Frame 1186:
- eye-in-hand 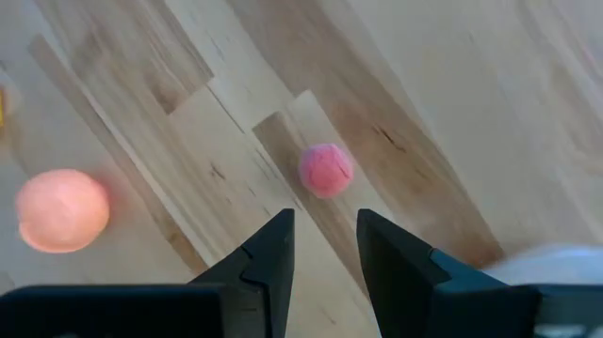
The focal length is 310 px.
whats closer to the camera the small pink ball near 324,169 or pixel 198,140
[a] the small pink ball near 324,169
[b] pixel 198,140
[a] the small pink ball near 324,169
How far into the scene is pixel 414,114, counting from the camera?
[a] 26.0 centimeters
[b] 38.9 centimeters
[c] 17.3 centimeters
[c] 17.3 centimeters
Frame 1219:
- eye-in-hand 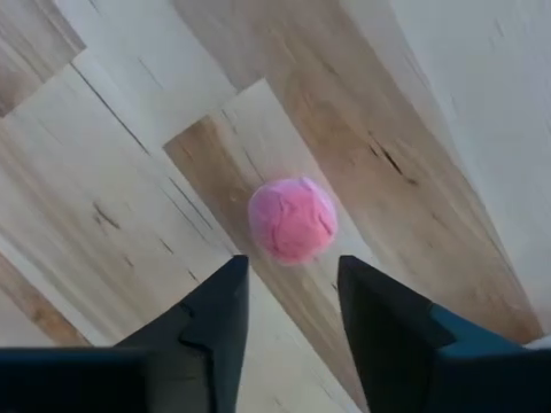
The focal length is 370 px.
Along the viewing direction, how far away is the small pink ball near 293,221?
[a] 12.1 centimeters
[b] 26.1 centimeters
[a] 12.1 centimeters
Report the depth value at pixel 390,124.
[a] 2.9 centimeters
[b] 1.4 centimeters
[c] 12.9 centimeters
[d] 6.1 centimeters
[c] 12.9 centimeters
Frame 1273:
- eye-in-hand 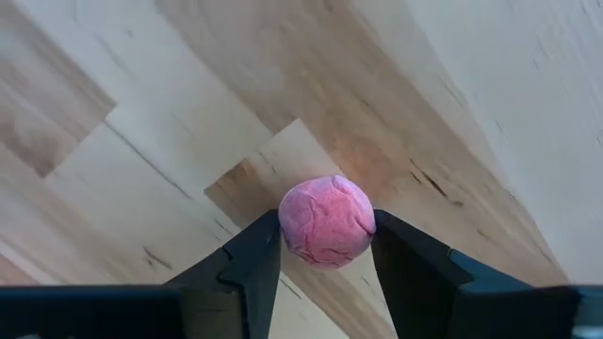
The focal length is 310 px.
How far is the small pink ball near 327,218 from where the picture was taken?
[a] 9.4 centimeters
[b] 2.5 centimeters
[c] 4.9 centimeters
[a] 9.4 centimeters
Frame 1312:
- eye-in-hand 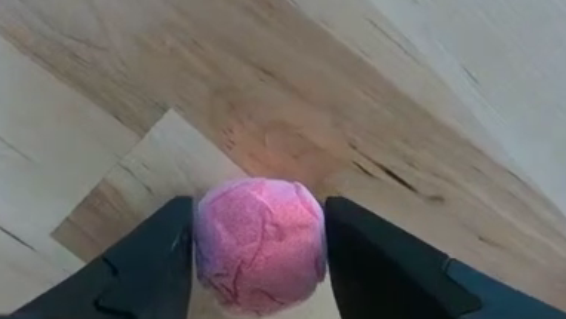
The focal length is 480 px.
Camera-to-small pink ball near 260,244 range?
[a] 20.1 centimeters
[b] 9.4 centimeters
[b] 9.4 centimeters
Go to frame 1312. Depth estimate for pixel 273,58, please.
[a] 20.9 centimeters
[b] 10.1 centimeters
[b] 10.1 centimeters
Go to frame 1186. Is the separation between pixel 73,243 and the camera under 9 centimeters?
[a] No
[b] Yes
[a] No
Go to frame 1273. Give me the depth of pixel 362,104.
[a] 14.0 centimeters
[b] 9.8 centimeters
[b] 9.8 centimeters
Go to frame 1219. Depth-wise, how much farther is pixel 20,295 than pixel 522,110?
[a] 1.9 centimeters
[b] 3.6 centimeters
[b] 3.6 centimeters
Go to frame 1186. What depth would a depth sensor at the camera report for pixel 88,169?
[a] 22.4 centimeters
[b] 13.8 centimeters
[a] 22.4 centimeters
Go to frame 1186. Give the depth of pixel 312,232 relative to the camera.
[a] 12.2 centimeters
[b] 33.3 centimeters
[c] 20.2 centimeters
[c] 20.2 centimeters
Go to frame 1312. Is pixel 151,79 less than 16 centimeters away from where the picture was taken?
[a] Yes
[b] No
[a] Yes
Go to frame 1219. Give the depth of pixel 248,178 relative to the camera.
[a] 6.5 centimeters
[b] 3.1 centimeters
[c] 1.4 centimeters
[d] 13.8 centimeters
[d] 13.8 centimeters
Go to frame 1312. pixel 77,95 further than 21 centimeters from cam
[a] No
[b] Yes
[a] No
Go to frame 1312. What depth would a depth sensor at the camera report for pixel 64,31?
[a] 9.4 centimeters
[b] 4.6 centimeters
[a] 9.4 centimeters
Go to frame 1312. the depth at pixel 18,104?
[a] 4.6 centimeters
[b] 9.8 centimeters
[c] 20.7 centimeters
[b] 9.8 centimeters
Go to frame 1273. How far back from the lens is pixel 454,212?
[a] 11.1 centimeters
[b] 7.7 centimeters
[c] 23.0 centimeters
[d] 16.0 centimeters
[a] 11.1 centimeters
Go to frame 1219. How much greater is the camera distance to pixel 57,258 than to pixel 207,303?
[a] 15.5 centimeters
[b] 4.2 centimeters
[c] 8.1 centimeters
[c] 8.1 centimeters
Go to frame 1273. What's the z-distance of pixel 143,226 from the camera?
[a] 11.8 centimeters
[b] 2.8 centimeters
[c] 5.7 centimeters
[a] 11.8 centimeters
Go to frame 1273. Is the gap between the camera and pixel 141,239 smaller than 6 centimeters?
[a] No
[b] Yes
[a] No
